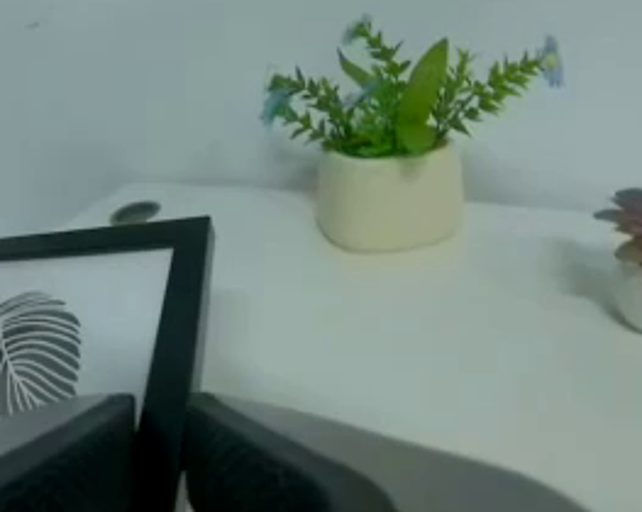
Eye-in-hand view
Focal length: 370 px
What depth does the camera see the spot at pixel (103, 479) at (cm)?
7.8 cm
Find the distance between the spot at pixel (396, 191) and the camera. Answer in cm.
29.7 cm
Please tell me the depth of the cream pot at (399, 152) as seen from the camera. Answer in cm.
29.4 cm
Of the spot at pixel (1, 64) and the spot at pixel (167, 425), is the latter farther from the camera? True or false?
False
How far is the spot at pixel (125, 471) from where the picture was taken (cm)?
9.2 cm
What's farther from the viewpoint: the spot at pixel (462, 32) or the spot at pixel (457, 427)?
The spot at pixel (462, 32)
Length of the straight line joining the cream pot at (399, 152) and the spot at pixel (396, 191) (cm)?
3.0 cm
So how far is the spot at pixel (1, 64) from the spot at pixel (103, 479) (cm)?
75.0 cm
